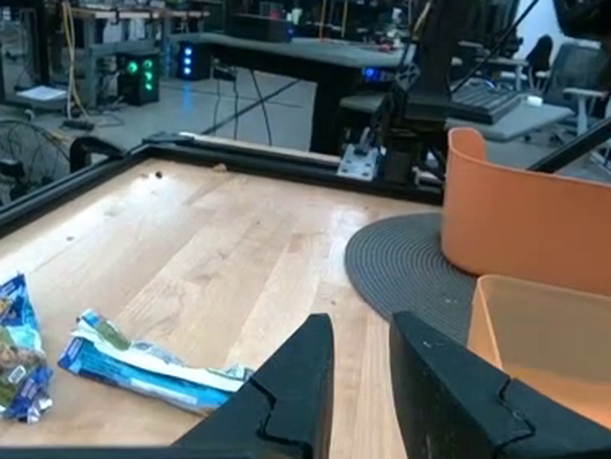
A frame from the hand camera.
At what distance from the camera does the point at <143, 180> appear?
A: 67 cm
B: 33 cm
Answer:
A
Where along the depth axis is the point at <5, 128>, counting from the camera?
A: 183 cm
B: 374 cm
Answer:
A
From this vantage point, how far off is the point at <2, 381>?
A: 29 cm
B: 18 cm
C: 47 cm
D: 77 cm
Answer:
A
